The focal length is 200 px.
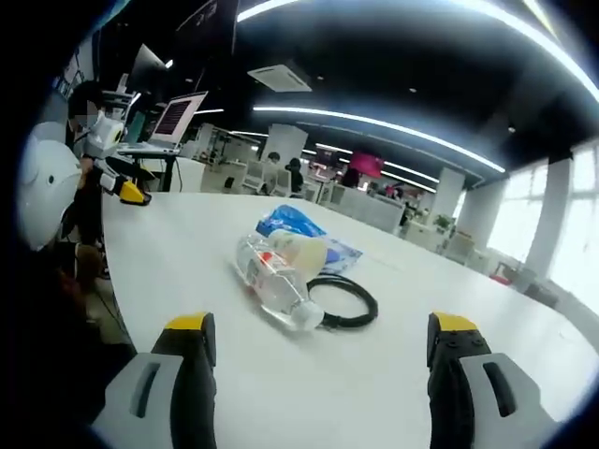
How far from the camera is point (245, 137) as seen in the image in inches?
204.96

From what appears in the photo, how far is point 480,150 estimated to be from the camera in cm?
287.6

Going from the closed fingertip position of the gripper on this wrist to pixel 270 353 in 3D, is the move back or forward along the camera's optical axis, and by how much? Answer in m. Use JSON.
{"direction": "forward", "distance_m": 0.046}

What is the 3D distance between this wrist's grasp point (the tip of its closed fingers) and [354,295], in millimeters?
236

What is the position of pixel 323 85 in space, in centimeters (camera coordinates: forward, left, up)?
(314.9, -9.3, 278.5)

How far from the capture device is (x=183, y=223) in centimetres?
38.7

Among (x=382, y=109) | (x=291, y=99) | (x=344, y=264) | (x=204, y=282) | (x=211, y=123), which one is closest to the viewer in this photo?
(x=204, y=282)

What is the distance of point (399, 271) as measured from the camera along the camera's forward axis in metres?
0.547

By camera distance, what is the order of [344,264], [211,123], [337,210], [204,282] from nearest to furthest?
[204,282] → [344,264] → [337,210] → [211,123]

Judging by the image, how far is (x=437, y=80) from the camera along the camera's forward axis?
179.4 centimetres

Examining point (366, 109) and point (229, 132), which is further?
point (229, 132)

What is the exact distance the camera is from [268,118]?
199.86 inches

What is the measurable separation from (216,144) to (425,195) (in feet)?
20.914

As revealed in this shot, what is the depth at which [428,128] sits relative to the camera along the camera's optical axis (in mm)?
3280

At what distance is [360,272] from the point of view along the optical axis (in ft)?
1.510

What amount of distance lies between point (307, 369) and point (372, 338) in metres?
0.115

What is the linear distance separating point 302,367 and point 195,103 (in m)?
0.863

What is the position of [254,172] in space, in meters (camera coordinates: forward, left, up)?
(3.704, 1.279, 1.114)

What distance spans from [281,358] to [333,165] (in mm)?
4174

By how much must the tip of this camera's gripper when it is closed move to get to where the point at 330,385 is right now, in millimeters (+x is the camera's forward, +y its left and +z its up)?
(24, -1, -100)

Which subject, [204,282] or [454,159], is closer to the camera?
[204,282]

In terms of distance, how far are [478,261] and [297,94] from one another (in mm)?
4879

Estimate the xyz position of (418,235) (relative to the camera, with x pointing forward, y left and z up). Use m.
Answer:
(3.066, -1.690, -0.112)

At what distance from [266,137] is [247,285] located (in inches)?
232.18

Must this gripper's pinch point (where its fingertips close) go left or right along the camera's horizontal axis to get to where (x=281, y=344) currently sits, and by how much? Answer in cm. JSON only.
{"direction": "left", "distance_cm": 5.2}

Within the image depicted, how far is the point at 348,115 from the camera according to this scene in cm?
394.9

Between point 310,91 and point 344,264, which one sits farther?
point 310,91
